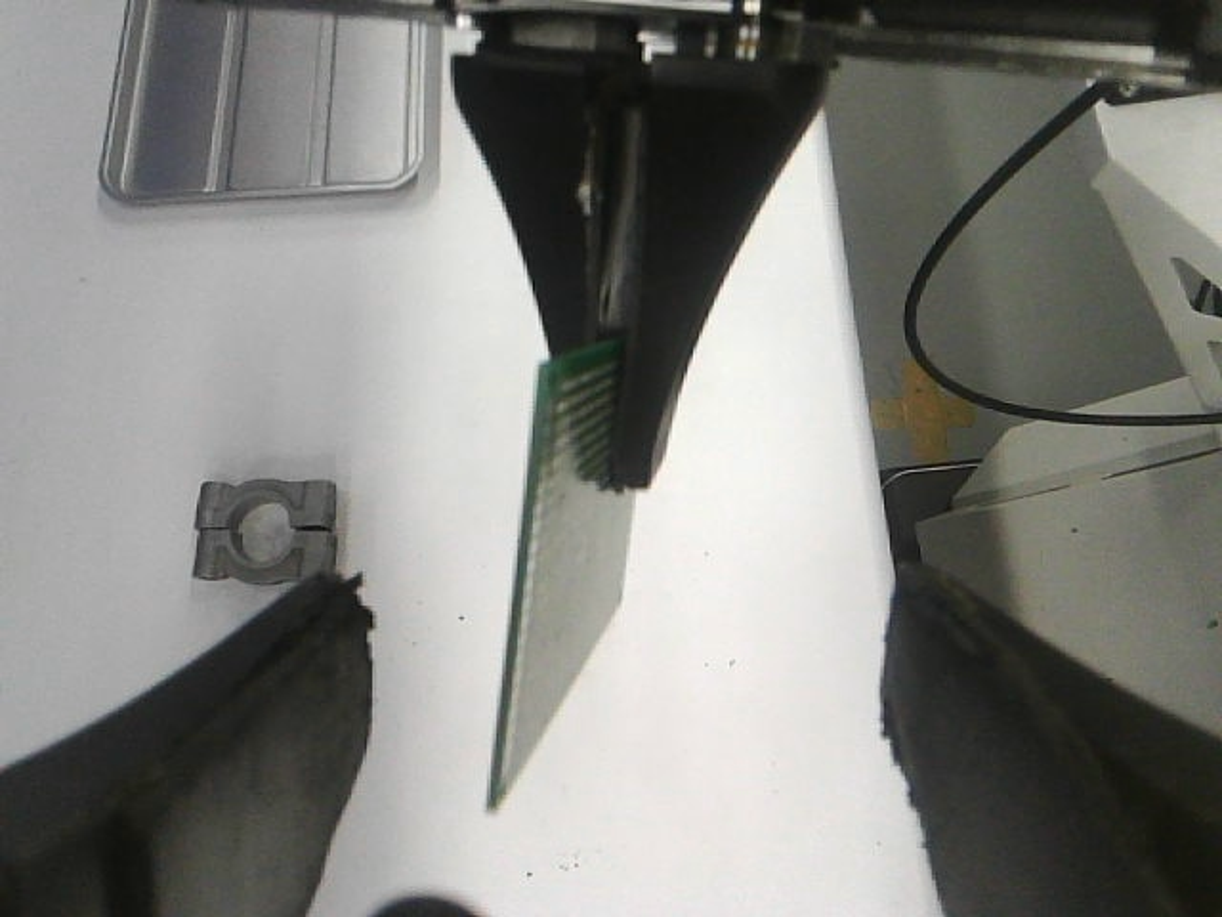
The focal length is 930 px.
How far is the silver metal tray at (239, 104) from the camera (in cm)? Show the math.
Real size ≈ 14.4 cm
Opposite edges: (112, 96), (424, 128)
Size in pixels = √((424 − 112)² + (128 − 96)²) = 314 px
Distance from the camera = focal length × real size ÷ size in pixels = 930 × 14.4 ÷ 314 = 42.6 cm
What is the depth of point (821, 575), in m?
0.355
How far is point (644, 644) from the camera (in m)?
0.351
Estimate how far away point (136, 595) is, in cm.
36.7
